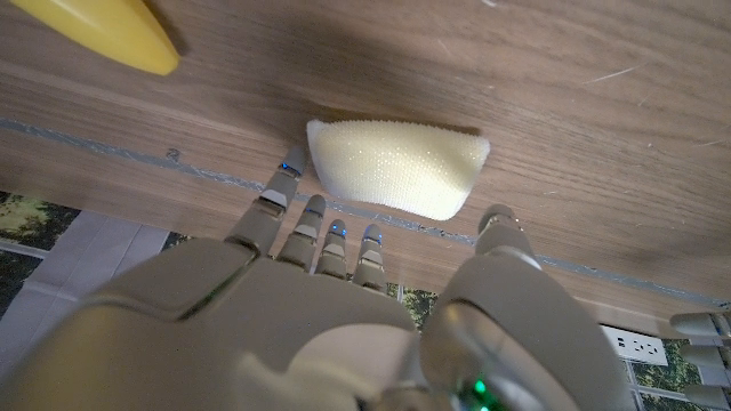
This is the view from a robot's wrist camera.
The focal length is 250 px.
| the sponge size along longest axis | 10.5cm |
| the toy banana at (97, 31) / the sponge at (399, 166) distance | 14.6cm |
